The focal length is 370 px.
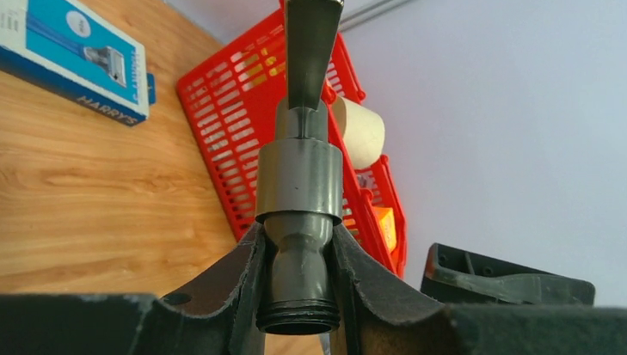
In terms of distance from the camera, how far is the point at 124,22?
52.5 centimetres

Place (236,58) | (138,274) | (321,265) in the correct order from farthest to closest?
1. (236,58)
2. (138,274)
3. (321,265)

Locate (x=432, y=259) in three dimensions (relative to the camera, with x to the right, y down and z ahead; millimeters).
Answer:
(80, 55, 252)

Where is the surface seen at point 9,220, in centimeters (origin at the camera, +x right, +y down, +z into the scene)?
(-25.9, 3.7, 30.6)

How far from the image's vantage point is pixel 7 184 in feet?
1.025

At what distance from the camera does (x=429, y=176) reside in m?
0.820

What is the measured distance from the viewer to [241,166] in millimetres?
577

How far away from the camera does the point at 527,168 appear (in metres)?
0.757

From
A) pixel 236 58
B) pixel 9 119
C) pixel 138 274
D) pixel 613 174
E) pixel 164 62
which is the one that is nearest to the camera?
pixel 9 119

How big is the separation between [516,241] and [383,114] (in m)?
0.385

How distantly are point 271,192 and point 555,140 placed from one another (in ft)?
2.620

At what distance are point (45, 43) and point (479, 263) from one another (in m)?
0.436

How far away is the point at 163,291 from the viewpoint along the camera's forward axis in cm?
44.0

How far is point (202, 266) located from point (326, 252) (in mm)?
445

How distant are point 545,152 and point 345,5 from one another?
0.528 meters

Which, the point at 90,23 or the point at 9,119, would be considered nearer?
the point at 9,119

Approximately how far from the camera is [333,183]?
12.2cm

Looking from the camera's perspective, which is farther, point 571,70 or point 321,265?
point 571,70

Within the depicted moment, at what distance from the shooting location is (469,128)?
0.801 meters

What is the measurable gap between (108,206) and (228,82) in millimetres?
248

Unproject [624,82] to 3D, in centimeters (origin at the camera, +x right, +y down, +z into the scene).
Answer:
(58.7, -18.0, 71.4)

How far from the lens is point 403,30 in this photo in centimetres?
86.4
